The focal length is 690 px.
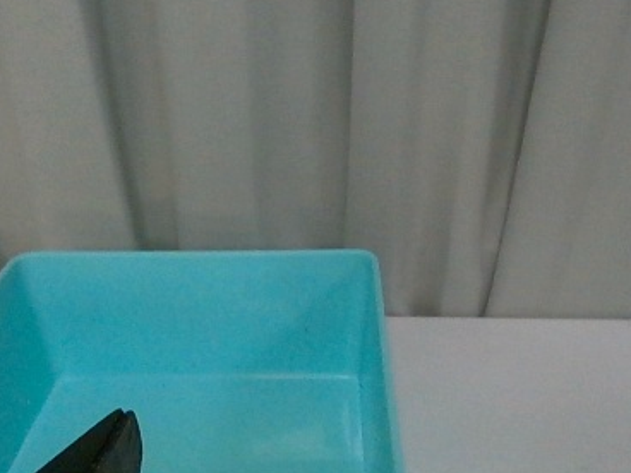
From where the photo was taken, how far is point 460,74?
457mm

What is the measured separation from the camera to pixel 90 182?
498mm

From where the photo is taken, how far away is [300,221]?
524 mm

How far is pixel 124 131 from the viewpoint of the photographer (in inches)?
19.50

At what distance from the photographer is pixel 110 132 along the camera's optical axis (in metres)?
0.479

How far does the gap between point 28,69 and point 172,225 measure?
0.483 feet

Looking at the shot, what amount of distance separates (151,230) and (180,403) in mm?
141

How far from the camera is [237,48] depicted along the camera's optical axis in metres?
0.451

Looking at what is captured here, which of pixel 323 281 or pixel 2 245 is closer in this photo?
pixel 323 281

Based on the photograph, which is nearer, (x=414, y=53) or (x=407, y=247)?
(x=414, y=53)

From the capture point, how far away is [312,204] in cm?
51.8

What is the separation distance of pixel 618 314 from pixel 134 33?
1.409 ft

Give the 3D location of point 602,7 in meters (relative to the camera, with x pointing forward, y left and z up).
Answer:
(0.420, -0.177, 0.141)

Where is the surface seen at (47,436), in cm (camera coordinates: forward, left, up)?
(44.9, 17.6, -13.2)

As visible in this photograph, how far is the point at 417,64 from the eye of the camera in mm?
452

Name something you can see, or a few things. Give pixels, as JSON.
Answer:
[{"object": "bin", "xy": [206, 305]}]

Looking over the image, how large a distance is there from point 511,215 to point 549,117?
0.261 ft
